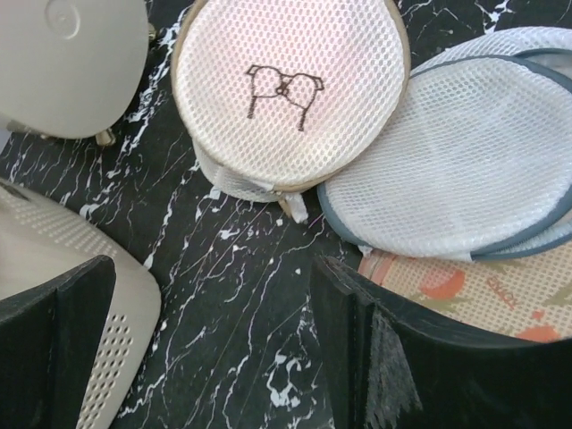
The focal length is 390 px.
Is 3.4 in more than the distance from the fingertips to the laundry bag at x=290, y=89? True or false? False.
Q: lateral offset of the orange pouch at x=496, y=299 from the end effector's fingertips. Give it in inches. From here, 6.9 in to the right.
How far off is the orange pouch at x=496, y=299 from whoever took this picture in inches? 9.6 in or so.
